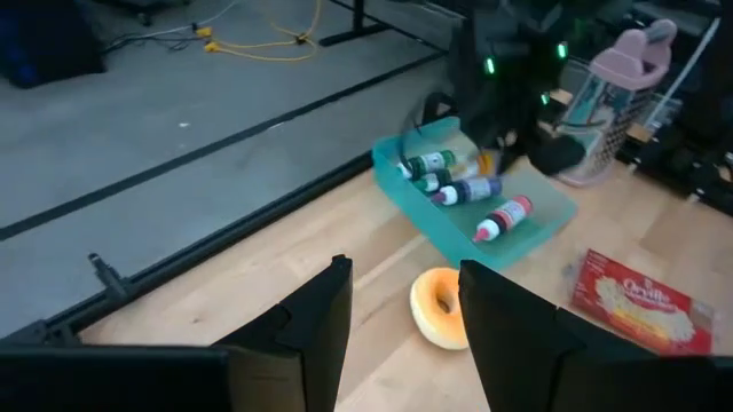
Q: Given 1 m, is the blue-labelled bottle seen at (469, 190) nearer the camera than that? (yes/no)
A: Yes
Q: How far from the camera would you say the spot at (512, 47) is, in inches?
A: Around 14.6 in
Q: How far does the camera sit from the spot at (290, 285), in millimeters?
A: Around 458 mm
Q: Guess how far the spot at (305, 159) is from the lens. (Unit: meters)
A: Around 1.969 m
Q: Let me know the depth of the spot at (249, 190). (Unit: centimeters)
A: Around 176.9 cm
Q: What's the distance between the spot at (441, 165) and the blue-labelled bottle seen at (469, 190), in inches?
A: Around 2.6 in
